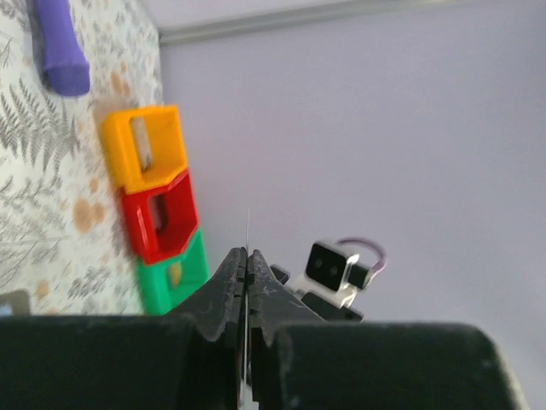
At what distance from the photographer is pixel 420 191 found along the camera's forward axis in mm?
843

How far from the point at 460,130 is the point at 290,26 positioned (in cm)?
45.9

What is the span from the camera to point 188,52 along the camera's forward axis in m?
0.889

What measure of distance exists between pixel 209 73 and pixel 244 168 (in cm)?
24.9

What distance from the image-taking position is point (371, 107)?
86.0cm

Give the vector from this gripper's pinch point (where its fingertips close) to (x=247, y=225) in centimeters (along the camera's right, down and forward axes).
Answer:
(-4.8, 2.6, 70.2)

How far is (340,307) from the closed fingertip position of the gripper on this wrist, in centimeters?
20.8

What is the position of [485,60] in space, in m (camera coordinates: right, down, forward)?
(0.477, -0.326, 0.856)

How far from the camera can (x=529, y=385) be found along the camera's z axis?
0.806m

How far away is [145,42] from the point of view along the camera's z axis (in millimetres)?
769

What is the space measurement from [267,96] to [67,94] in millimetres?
522

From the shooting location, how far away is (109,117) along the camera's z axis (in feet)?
1.689

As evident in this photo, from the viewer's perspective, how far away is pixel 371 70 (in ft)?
2.842

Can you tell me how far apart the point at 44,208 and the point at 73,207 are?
54 millimetres

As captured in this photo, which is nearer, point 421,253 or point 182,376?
point 182,376

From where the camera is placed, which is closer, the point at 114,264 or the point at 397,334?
the point at 397,334

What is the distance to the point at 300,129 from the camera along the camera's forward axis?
2.834ft

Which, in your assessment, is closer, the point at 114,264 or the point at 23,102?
the point at 23,102

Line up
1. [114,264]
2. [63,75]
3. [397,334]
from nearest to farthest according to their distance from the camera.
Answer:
[397,334] → [63,75] → [114,264]

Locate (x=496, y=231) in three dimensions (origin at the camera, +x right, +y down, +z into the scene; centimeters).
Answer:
(48.9, 5.9, 83.0)

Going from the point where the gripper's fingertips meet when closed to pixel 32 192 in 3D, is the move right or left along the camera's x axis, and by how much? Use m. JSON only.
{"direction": "left", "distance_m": 0.240}

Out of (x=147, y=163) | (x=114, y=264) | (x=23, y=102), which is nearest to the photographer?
(x=23, y=102)

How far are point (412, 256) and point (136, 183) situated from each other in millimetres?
611

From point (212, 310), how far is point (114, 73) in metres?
0.628

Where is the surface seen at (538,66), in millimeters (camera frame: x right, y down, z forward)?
(590, -308, 851)

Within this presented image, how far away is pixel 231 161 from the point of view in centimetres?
86.5

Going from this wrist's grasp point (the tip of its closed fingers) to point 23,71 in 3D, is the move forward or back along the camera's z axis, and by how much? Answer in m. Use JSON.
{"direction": "forward", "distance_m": 0.224}
